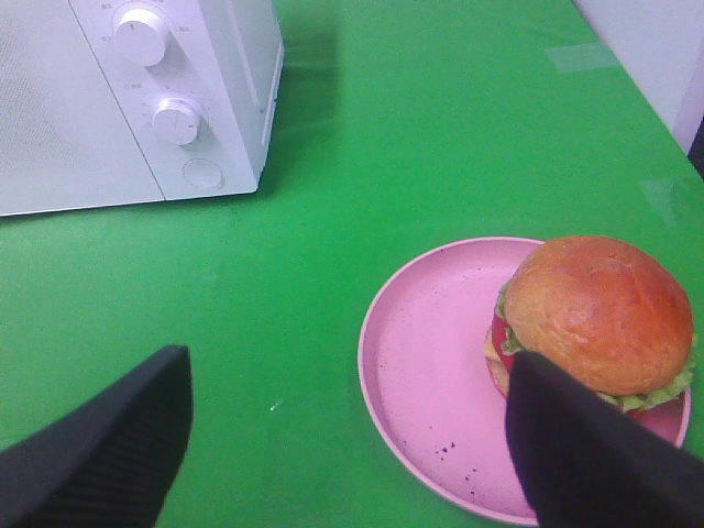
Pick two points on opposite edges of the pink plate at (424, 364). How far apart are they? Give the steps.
Actual size ≈ 18.8 cm
Edge pixels: (446, 498), (450, 244)
Size in the image = √((450 - 446)² + (498 - 244)²) = 254 px
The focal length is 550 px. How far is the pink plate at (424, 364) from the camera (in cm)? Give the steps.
Distance from the camera = focal length × actual size / size in the image = 550 × 18.8 / 254 = 40.7 cm
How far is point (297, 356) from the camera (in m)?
0.422
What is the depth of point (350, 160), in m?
0.573
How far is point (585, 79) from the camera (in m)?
0.624
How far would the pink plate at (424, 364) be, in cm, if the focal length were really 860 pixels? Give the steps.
Distance from the camera = focal length × actual size / size in the image = 860 × 18.8 / 254 = 63.7 cm
